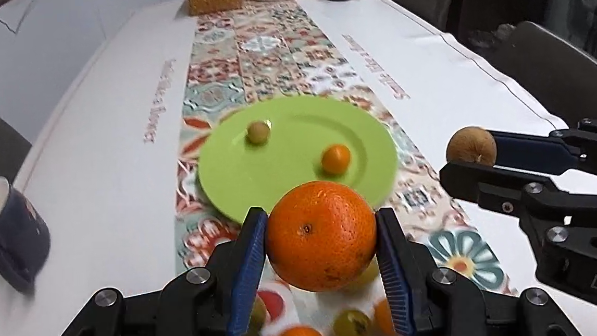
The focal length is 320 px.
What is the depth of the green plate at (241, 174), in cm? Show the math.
Real size ≈ 21.8 cm
Opposite edges: (198, 167), (393, 144)
Size in the image = √((393 − 198)² + (167 − 144)²) = 196 px
Depth = focal length × real size / size in the image = 320 × 21.8 / 196 = 35.6 cm
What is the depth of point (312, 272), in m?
0.098
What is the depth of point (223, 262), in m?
0.085
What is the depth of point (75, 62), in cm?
122.8
